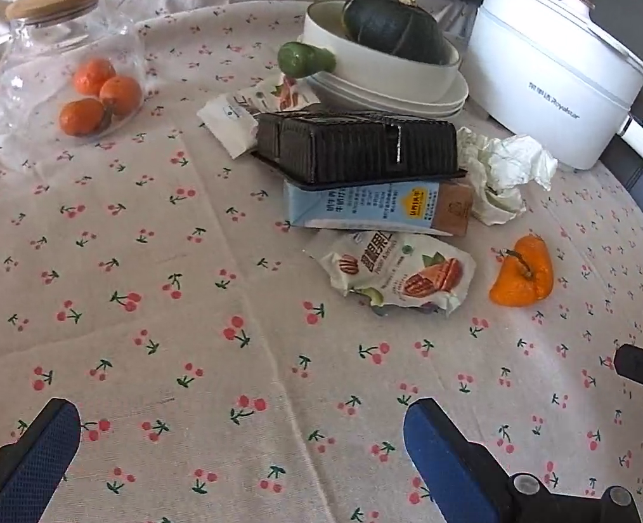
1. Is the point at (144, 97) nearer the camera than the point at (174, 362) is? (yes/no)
No.
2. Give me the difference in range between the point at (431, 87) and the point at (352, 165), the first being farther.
Approx. 103 millimetres.
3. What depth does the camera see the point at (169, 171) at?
Approx. 268 millimetres.
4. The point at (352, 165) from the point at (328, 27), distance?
Approx. 225 millimetres.
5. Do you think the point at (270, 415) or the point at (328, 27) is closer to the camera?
The point at (270, 415).
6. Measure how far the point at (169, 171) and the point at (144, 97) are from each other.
Approx. 112 millimetres.
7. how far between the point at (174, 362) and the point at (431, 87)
Approx. 297 millimetres.
